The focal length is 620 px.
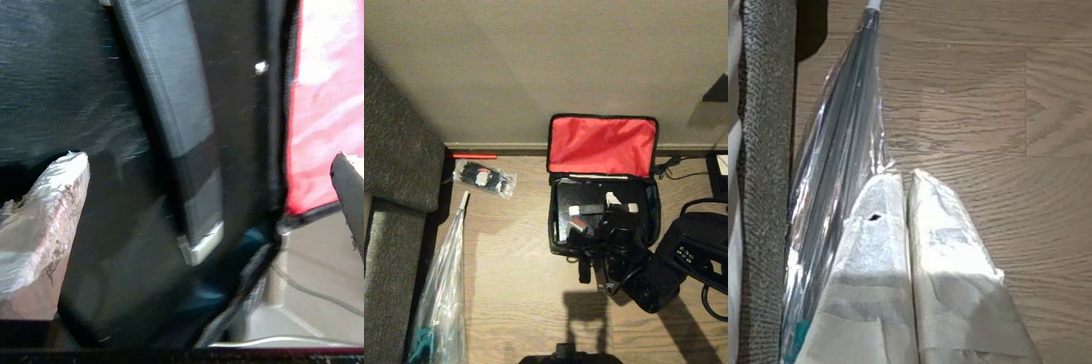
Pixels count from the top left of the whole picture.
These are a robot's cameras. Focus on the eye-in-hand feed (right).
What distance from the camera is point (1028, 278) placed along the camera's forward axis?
694mm

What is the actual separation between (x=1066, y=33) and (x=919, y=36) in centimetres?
17.3

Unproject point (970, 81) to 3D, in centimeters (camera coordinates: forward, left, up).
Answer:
(73.6, -6.7, 11.4)

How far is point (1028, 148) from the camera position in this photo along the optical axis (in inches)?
28.53

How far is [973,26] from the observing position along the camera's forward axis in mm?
749

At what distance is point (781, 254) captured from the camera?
0.499 metres

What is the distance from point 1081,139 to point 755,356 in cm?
47.9

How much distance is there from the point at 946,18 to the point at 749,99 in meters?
0.416

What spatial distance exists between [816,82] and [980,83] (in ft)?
0.623

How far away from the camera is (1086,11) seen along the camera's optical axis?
0.764 m

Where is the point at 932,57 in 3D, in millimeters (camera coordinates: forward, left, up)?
(739, -24, 144)

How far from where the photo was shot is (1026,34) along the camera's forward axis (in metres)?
0.752

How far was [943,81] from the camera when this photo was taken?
73.4 cm

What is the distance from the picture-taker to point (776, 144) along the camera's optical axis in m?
0.473

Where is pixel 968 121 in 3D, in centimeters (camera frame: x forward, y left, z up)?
(72.6, -6.4, 6.8)

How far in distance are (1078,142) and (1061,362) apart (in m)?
0.247

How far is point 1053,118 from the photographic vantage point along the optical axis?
73.4cm

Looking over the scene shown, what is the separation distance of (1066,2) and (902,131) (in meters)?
0.249
